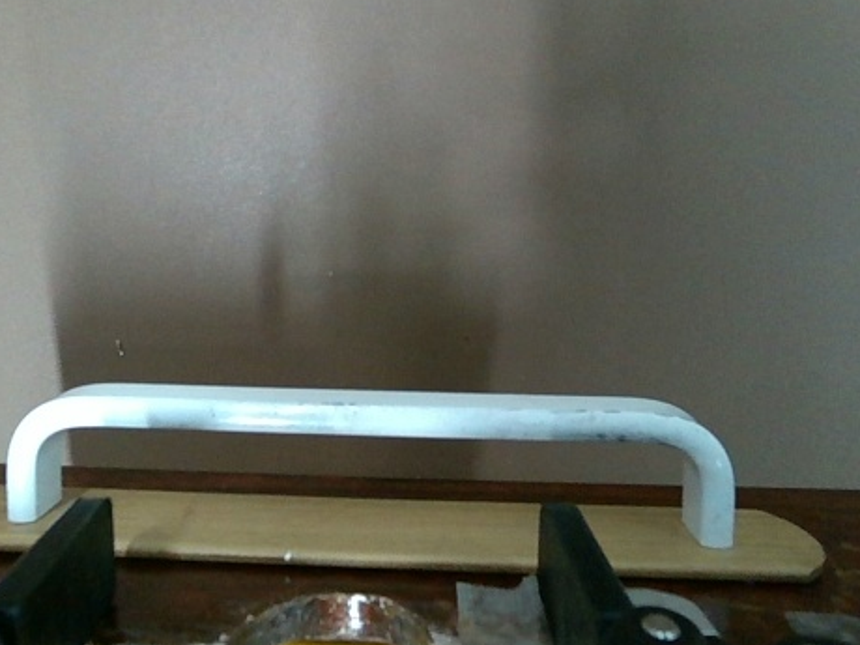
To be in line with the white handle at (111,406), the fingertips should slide 2in left.
